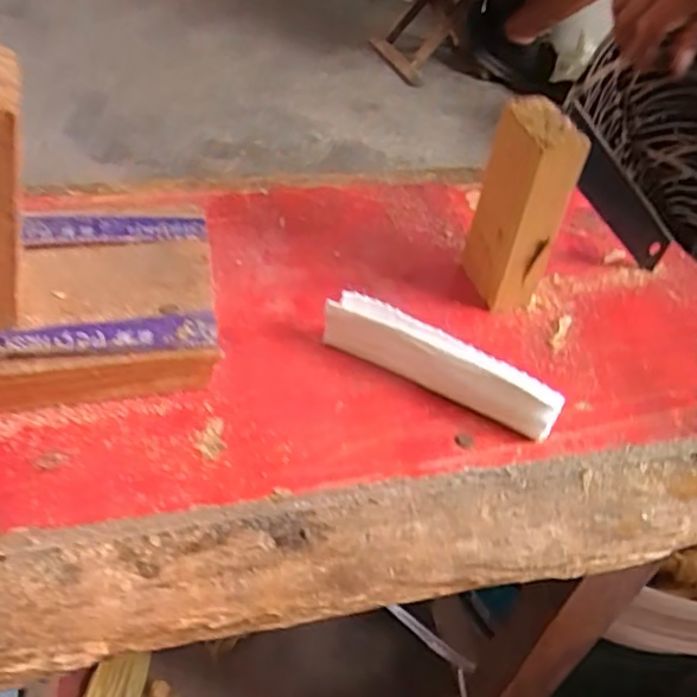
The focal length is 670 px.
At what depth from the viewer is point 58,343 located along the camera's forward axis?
0.676 ft

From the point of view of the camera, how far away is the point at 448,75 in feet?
5.32

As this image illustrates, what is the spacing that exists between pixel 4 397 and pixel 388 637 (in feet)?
1.62

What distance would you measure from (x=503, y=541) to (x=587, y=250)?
15.5 centimetres

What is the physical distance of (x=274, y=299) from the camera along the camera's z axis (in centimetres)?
25.9

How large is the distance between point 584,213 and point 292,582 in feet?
0.75

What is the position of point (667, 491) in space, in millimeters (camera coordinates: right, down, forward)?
(109, 49, 227)

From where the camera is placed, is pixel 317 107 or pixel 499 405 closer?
pixel 499 405

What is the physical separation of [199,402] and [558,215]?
5.55 inches

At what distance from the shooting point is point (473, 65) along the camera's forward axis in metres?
1.65

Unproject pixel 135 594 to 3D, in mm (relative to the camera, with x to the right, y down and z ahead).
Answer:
(-59, 68, 184)

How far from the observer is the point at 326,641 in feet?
1.99

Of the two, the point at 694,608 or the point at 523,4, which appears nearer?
the point at 694,608

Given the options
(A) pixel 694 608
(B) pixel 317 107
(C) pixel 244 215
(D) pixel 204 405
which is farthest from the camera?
(B) pixel 317 107

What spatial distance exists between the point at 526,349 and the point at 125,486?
0.497ft

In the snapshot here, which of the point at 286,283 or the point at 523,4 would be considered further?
the point at 523,4

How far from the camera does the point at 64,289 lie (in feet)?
0.74

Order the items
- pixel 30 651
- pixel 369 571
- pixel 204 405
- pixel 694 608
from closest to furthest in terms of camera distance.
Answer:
pixel 30 651, pixel 369 571, pixel 204 405, pixel 694 608

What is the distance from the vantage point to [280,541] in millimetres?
200

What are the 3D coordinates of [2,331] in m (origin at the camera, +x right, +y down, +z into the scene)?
(-0.104, -0.005, 0.201)

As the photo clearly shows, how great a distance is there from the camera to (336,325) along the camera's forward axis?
234 mm

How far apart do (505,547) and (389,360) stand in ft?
0.24

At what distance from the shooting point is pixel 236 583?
189mm
